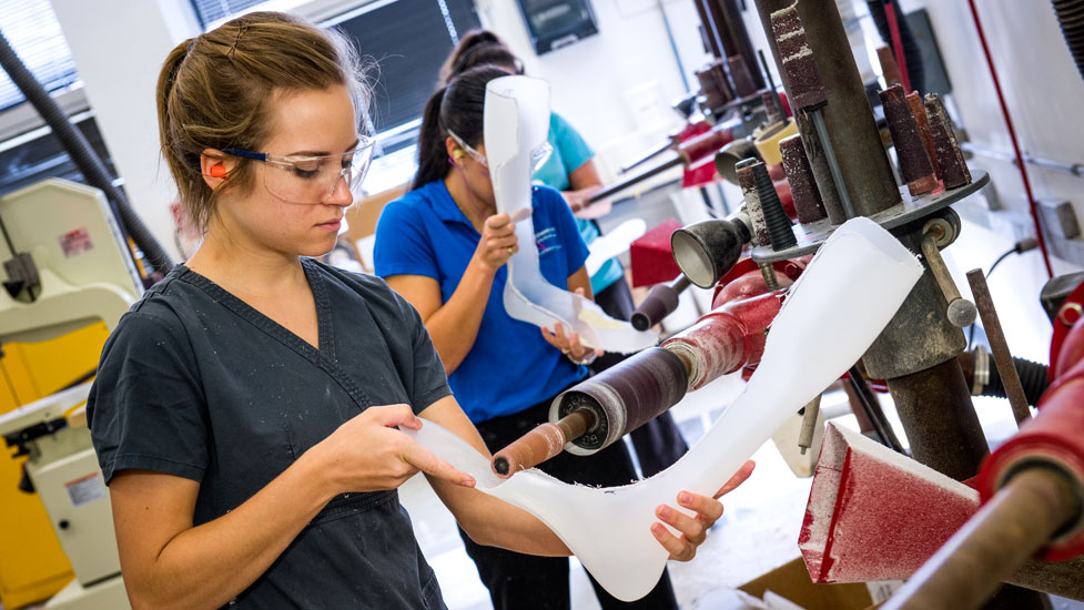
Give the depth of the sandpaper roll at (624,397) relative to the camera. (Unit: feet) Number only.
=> 3.6
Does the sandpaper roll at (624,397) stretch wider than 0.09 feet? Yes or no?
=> Yes
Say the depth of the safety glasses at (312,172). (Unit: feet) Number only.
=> 4.4
